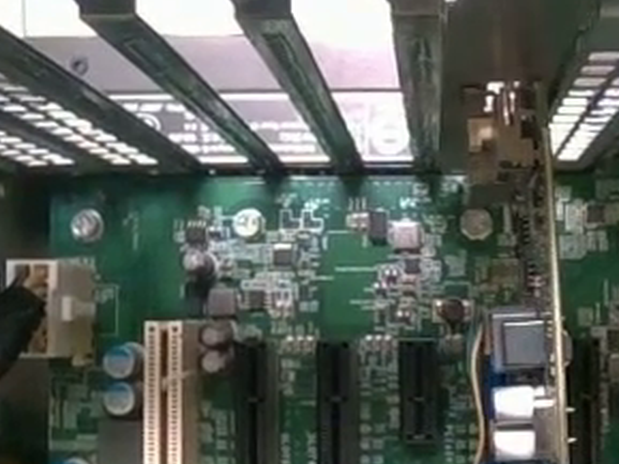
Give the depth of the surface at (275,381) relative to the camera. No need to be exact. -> ~22 centimetres
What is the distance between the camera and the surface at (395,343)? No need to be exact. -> ~21 centimetres
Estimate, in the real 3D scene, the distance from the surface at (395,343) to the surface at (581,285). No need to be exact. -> ~5 centimetres
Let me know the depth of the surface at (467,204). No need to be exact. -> ~22 centimetres
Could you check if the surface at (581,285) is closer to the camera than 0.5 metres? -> yes
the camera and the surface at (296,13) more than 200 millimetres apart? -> no
